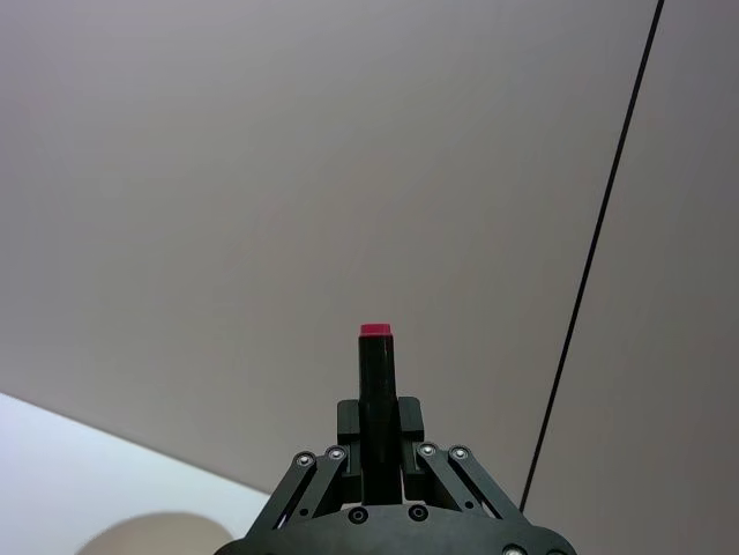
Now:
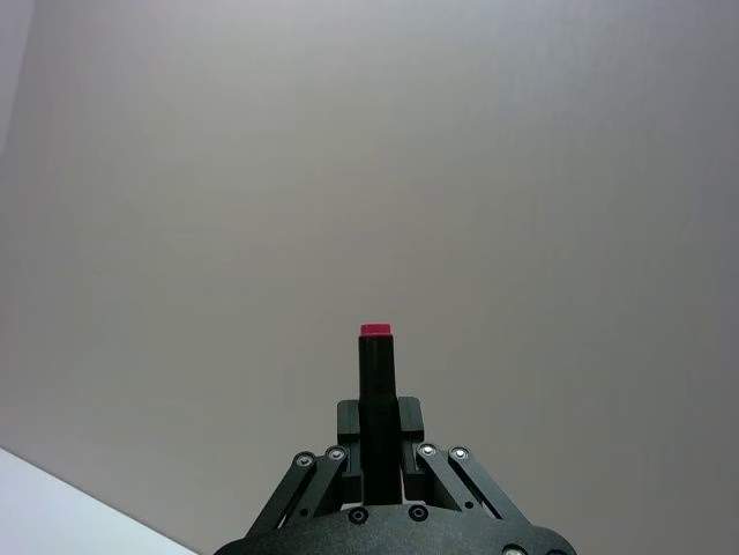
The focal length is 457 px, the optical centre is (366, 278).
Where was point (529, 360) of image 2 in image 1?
[360, 269]
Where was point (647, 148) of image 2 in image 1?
[460, 93]
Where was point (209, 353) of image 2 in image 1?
[90, 259]
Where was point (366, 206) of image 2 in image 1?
[226, 126]
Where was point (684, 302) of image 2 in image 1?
[472, 227]
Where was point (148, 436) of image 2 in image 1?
[40, 334]
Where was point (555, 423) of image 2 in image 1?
[376, 319]
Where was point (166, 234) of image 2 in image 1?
[29, 140]
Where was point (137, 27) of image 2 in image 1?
out of view
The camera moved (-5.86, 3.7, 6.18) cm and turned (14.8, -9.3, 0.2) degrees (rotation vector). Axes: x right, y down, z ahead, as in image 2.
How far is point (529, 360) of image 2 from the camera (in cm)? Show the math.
In image 1: (360, 269)
Lens distortion: small
Without the rotation = (360, 269) rotated by (-14.8, 9.3, -0.2) degrees = (436, 390)
Parallax in x = 436 − 529 = -93 px
Pixels from centre = 436 − 366 = 70 px
Depth = (focal length × move right − pixels from centre × move ahead) / parallax = (457 × (-5.86) − 70 × 6.18) / (-93) = (-2678.02 − 432.6) / (-93) = -3110.62 / (-93) = 33.4 cm
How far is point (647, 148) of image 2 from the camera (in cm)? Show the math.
In image 1: (460, 93)
Lens distortion: small
Without the rotation = (460, 93) rotated by (-14.8, 9.3, -0.2) degrees = (531, 214)
Parallax in x = 531 − 647 = -116 px
Pixels from centre = 531 − 366 = 165 px
Depth = (focal length × move right − pixels from centre × move ahead) / parallax = (457 × (-5.86) − 165 × 6.18) / (-116) = (-2678.02 − 1019.7) / (-116) = -3697.72 / (-116) = 31.9 cm
